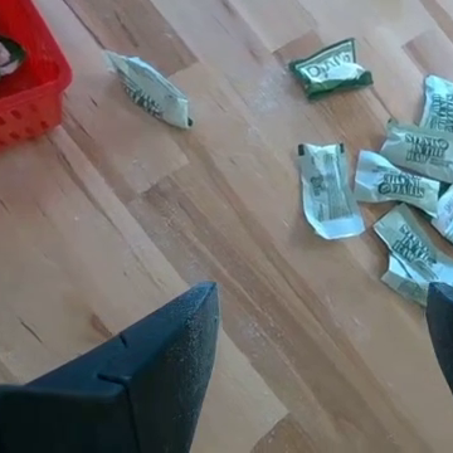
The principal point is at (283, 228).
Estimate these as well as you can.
Input: x, y, z in mm of the pale green sachet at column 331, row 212 relative to the camera (x forward, y right, z up)?
Output: (250, 26, 9)
